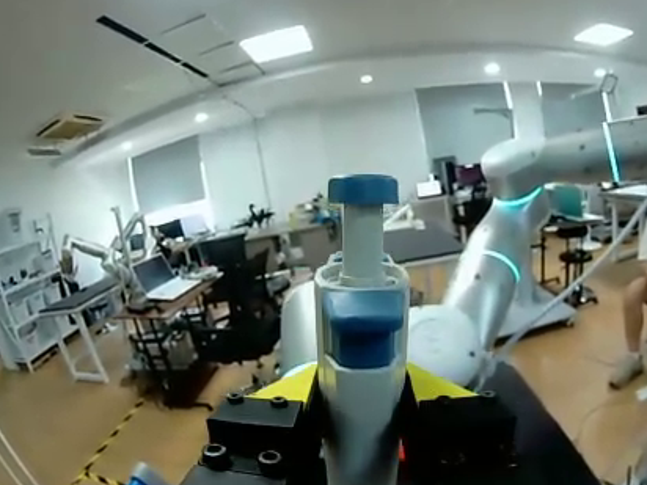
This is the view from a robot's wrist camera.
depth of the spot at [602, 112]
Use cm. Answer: 434.3
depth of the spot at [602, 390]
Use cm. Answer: 118.1
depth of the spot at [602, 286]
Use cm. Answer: 221.4
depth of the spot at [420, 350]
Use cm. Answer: 29.2
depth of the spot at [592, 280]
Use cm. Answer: 238.2
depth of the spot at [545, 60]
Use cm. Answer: 326.9
